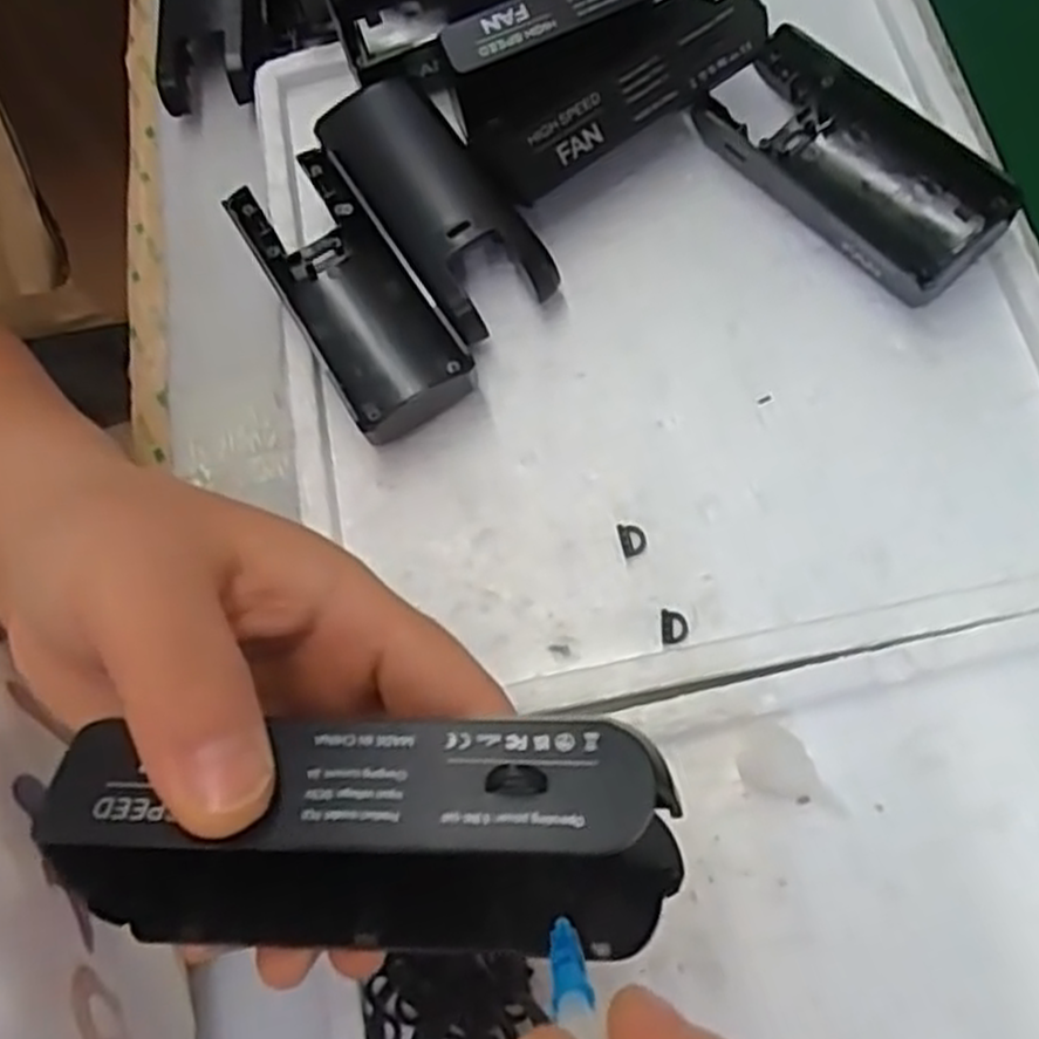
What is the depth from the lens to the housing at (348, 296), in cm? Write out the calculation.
Edge pixels: (302, 155), (455, 403)
True size across the view ≈ 10.2 cm
Size in pixels = √((455 − 302)² + (403 − 155)²) = 291 px
Focal length ≈ 940 px
Depth = focal length × true size ÷ size in pixels = 940 × 10.2 ÷ 291 = 32.9 cm
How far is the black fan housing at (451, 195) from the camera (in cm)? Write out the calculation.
Edge pixels: (381, 79), (543, 302)
True size across the view ≈ 9.8 cm
Size in pixels = √((543 − 381)² + (302 − 79)²) = 276 px
Depth = focal length × true size ÷ size in pixels = 940 × 9.8 ÷ 276 = 33.4 cm
